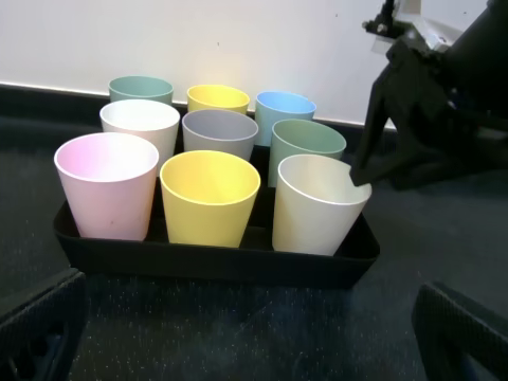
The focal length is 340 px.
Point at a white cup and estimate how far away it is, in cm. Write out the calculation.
Pixel: (321, 201)
Edge pixels: (275, 200), (362, 209)
Size in the image = sqrt((362 - 275)**2 + (209 - 200)**2) = 87 px
Actual size ~ 7.1 cm
Distance from the camera = focal length * actual size / size in the image = 340 * 7.1 / 87 = 27.7 cm
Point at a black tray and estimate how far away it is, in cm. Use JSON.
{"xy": [251, 264], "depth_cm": 28.0}
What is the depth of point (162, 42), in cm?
47.4
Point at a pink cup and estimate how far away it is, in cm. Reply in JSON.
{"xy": [107, 160], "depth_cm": 31.6}
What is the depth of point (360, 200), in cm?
29.7
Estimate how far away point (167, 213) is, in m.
0.28
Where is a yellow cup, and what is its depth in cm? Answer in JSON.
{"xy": [211, 181], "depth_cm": 32.0}
